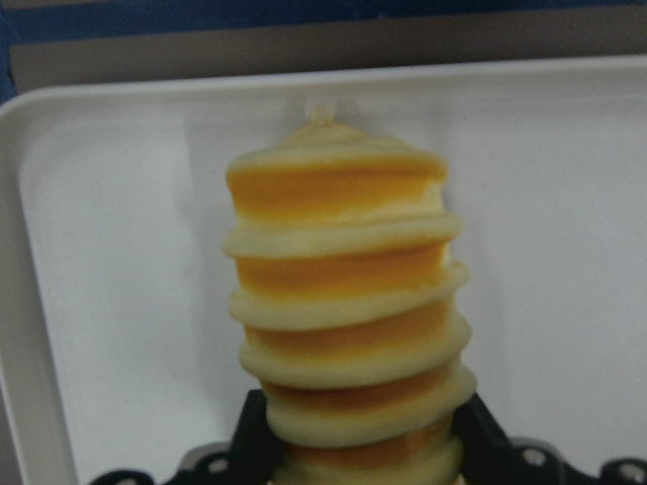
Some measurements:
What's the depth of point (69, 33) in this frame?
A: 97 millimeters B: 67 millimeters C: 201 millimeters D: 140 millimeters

D: 140 millimeters

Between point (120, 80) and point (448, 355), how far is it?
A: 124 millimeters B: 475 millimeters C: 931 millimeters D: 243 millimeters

A: 124 millimeters

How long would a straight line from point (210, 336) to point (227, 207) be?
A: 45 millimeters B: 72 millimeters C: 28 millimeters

A: 45 millimeters

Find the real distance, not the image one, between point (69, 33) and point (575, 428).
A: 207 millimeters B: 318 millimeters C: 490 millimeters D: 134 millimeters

A: 207 millimeters

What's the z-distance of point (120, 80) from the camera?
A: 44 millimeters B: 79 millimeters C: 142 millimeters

C: 142 millimeters

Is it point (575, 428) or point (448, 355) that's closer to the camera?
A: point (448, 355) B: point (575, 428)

A: point (448, 355)

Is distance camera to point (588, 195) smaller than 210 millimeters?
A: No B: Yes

B: Yes

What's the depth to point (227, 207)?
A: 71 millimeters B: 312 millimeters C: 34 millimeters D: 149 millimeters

D: 149 millimeters

